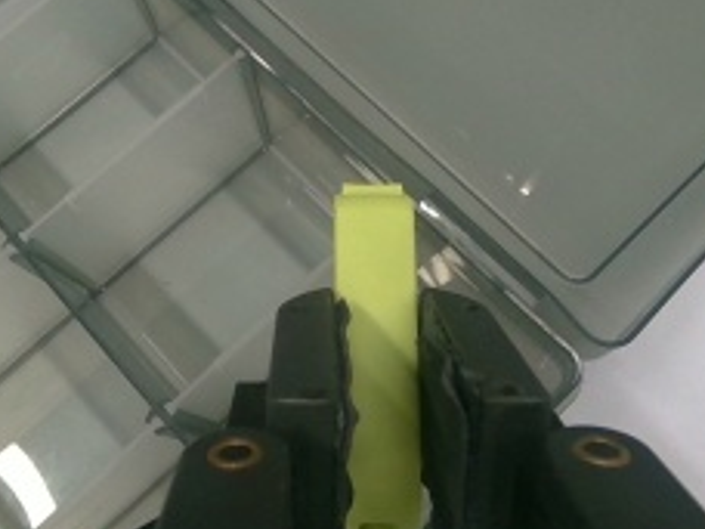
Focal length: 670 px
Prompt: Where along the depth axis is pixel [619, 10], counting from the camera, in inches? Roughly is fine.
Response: 8 in

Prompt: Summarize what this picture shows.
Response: A dark two-fingered gripper holds a narrow yellow-green object above an open, transparent container with compartments.

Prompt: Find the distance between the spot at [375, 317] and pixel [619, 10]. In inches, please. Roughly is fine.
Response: 6 in

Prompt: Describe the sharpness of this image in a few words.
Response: Slightly soft and blurry.

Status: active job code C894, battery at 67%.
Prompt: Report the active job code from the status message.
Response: C894

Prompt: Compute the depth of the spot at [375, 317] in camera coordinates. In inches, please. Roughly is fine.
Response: 4 in

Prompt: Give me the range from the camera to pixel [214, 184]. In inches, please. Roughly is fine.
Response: 7 in

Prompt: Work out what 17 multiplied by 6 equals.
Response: 17 multiplied by 6 equals 102.

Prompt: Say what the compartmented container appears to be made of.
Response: It appears to be made of clear plastic.

